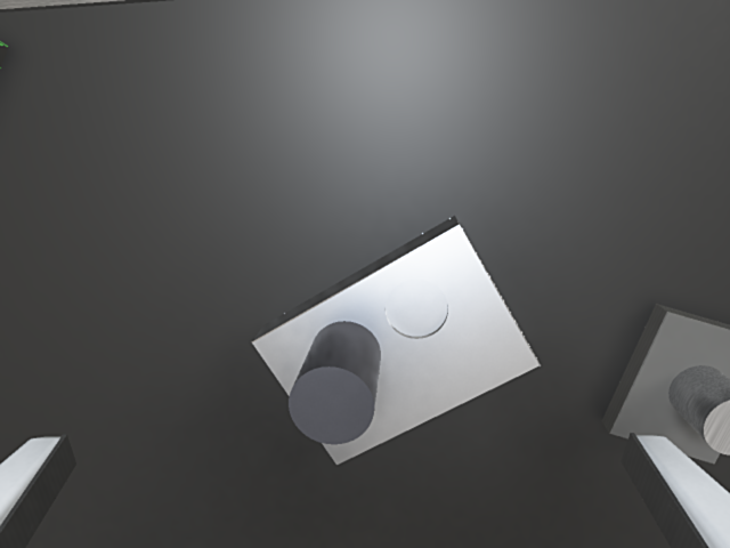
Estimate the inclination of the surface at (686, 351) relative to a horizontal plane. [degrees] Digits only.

0

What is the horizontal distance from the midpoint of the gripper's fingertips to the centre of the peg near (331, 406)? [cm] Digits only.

5

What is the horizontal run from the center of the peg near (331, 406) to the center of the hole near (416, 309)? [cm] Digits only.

4

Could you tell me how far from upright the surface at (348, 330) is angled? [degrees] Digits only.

0

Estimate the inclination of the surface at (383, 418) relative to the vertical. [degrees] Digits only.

90

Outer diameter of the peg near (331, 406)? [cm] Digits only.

3

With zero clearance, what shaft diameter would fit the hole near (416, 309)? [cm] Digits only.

3

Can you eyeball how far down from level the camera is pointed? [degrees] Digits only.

74

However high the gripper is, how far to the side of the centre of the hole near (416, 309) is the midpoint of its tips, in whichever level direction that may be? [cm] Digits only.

3

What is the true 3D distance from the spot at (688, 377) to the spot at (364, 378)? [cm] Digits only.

16

